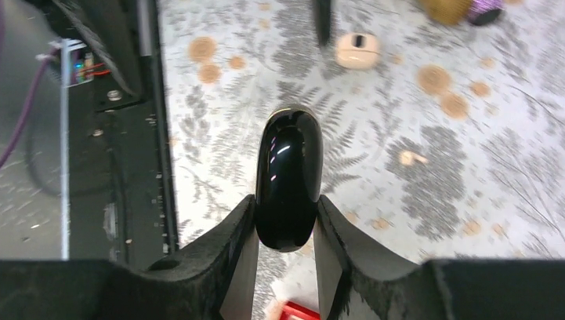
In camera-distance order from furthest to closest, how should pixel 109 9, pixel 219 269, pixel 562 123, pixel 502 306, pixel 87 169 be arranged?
pixel 87 169 > pixel 562 123 > pixel 109 9 > pixel 219 269 > pixel 502 306

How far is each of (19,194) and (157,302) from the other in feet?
1.663

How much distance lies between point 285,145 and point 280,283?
289mm

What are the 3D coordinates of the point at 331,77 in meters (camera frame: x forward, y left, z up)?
(0.428, -0.062, 0.104)

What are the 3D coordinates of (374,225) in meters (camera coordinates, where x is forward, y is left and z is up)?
(0.372, -0.102, -0.072)

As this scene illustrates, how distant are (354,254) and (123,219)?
391 mm

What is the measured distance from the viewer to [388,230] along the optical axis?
368 millimetres

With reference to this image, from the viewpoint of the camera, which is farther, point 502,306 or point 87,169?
point 87,169

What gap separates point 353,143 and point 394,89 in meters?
0.087

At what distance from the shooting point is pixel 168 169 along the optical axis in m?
0.420

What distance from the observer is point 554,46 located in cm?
40.2

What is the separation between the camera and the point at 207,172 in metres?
0.413

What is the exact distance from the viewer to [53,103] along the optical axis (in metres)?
0.468

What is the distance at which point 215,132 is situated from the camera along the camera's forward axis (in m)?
0.427

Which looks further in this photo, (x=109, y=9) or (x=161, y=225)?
(x=161, y=225)

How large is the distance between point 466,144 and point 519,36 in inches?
6.35

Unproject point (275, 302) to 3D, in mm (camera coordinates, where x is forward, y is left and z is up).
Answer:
(363, 7, -153)

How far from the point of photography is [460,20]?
1.334 feet

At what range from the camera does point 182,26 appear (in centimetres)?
47.9

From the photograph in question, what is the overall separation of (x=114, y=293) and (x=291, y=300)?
1.170 ft

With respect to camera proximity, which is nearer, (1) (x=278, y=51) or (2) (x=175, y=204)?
(2) (x=175, y=204)

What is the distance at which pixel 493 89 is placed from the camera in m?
0.397

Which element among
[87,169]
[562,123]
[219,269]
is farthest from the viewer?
[87,169]
